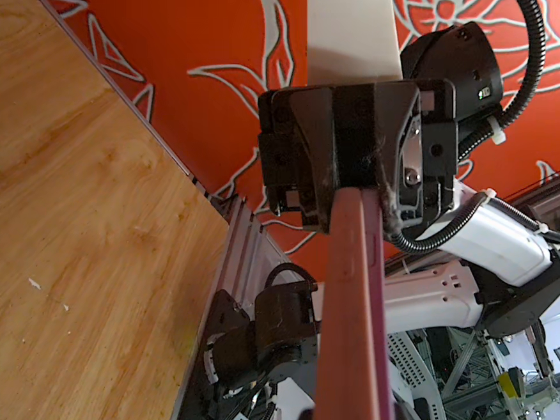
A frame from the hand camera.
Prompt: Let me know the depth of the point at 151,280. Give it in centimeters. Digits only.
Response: 52.9

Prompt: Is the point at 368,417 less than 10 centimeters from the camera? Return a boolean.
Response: true

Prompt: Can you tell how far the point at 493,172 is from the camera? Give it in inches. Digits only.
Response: 28.8

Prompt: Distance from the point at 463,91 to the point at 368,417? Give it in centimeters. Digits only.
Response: 24.2

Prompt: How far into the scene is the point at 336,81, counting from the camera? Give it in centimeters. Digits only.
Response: 20.4

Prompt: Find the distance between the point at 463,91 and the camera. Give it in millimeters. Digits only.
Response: 261

